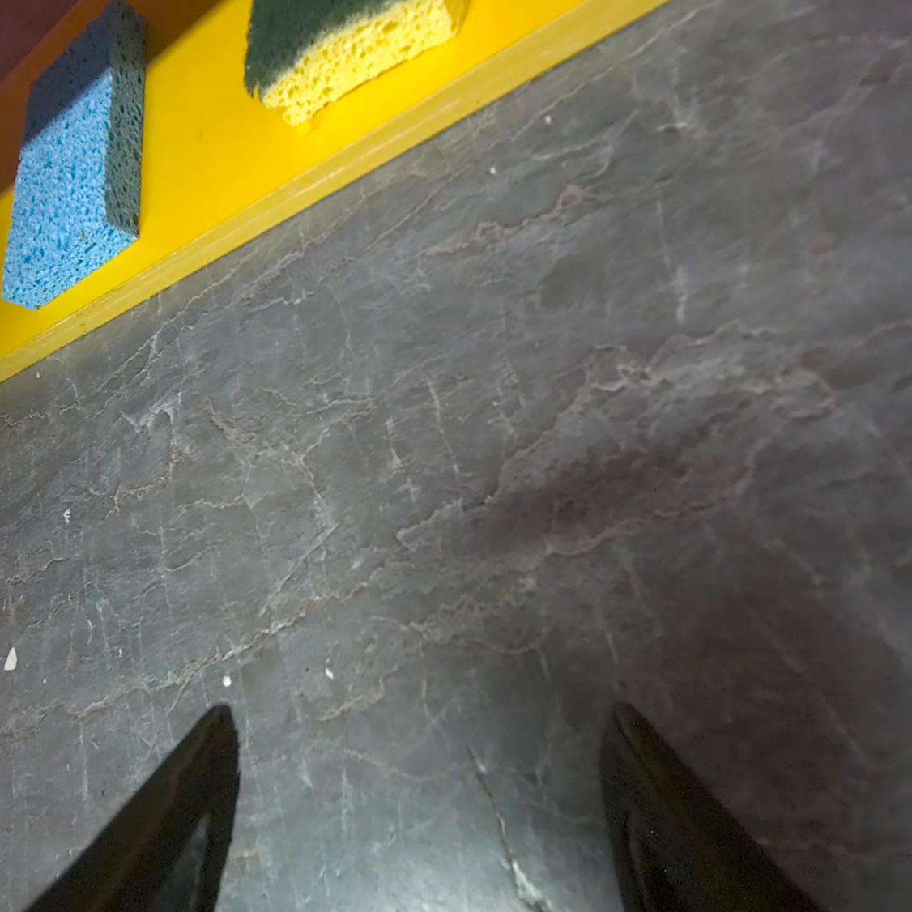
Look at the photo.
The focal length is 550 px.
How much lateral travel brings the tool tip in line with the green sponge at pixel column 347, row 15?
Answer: 0.019 m to the left
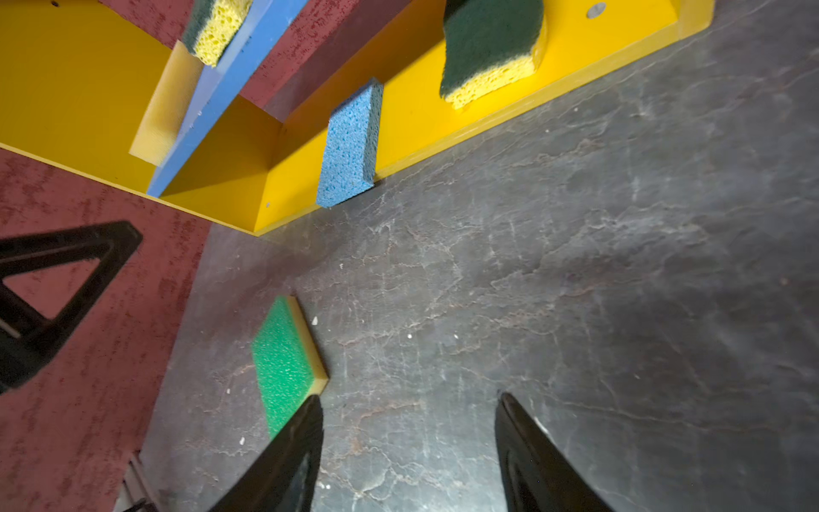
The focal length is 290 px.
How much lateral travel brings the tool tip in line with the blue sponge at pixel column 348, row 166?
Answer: 0.058 m to the left
